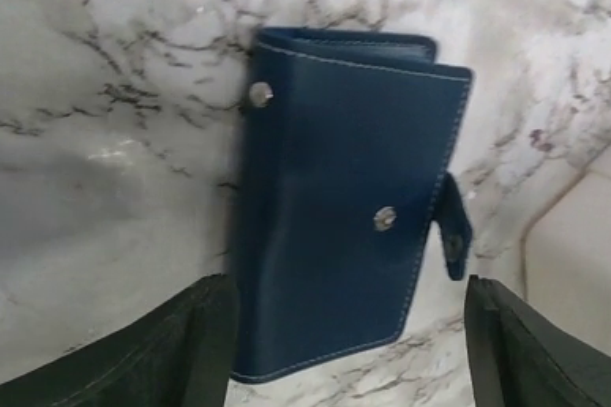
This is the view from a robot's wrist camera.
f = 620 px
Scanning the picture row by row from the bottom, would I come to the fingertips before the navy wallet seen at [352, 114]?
yes
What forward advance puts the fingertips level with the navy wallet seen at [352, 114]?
~2.1 inches
